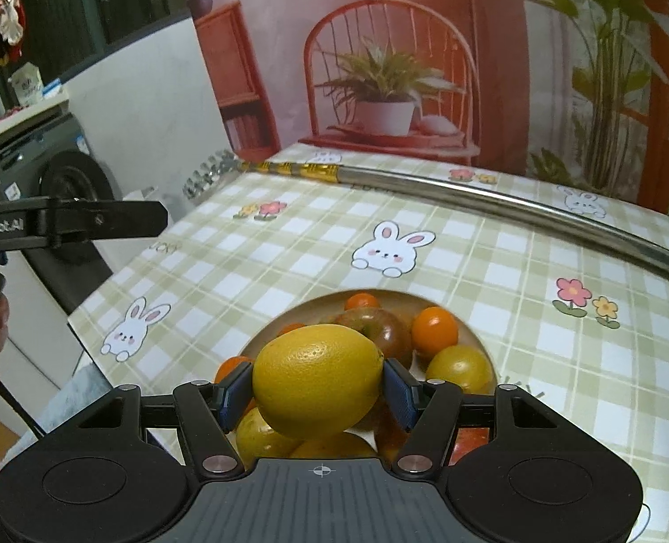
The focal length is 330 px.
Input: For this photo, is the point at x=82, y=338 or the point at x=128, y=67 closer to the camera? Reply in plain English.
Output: Of the point at x=82, y=338 and the point at x=128, y=67, nearest the camera position is the point at x=82, y=338.
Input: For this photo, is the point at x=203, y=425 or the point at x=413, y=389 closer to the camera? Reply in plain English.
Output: Of the point at x=203, y=425 and the point at x=413, y=389, nearest the camera position is the point at x=203, y=425.
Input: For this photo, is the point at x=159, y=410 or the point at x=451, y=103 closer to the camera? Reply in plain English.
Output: Of the point at x=159, y=410 and the point at x=451, y=103, nearest the camera position is the point at x=159, y=410.
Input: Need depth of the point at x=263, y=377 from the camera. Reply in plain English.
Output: The camera is separated from the point at x=263, y=377 by 0.121 m.
